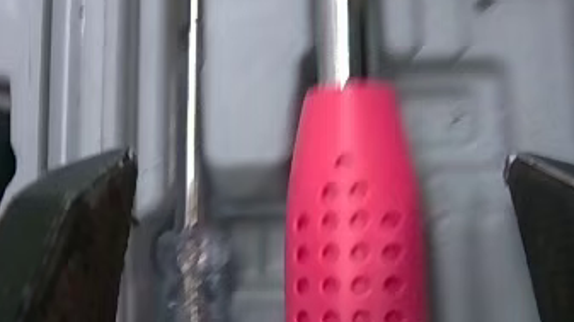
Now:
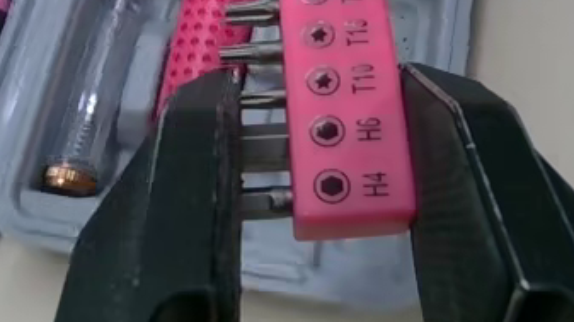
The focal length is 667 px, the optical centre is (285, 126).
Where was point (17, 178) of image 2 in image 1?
out of view
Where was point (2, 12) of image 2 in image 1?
out of view
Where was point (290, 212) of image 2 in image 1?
out of view
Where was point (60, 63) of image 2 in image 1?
out of view
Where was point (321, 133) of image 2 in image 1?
out of view
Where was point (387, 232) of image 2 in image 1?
out of view
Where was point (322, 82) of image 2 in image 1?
out of view
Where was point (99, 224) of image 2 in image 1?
on the gripper
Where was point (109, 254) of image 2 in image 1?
on the gripper
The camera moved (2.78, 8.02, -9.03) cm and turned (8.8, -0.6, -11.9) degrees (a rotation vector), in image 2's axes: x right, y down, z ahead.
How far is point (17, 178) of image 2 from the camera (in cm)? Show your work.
In image 1: out of view, so can't triangulate
Depth ≈ 17.8 cm
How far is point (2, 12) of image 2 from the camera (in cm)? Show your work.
In image 1: out of view, so can't triangulate
Depth ≈ 19.9 cm
